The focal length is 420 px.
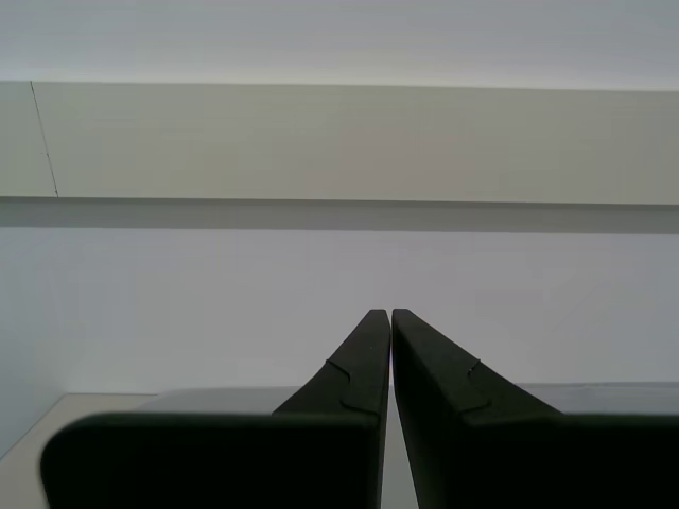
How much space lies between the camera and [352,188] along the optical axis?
47.0 cm

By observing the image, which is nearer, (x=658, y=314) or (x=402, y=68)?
(x=402, y=68)

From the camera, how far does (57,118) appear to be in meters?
0.442

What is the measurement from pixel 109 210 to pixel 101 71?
0.164 metres

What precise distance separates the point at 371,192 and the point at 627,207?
33.5 cm

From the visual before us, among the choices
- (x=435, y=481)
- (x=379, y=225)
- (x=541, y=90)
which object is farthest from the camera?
(x=379, y=225)

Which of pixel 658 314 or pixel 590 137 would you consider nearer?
pixel 590 137

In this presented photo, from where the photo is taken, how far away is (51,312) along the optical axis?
1.873 ft

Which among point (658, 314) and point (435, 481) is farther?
point (658, 314)

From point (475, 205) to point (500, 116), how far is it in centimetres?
11.7

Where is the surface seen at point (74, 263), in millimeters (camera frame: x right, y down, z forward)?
(-360, 8, 546)

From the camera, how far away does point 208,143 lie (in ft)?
1.481

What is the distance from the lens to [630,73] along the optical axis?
1.488 ft

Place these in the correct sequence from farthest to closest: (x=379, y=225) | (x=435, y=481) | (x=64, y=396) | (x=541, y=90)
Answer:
(x=64, y=396)
(x=379, y=225)
(x=541, y=90)
(x=435, y=481)

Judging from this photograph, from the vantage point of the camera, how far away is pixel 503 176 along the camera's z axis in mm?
468

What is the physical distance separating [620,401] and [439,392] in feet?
2.200

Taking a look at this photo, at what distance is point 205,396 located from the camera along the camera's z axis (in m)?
0.604

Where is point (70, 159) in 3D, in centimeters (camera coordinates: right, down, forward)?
(-30.6, -10.9, 45.7)

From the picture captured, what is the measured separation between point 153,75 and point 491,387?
502mm

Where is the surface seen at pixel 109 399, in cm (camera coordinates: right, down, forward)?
(-34.6, 20.6, 60.1)

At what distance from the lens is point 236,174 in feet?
1.521

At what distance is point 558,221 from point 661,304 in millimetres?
207

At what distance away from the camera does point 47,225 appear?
0.527 m
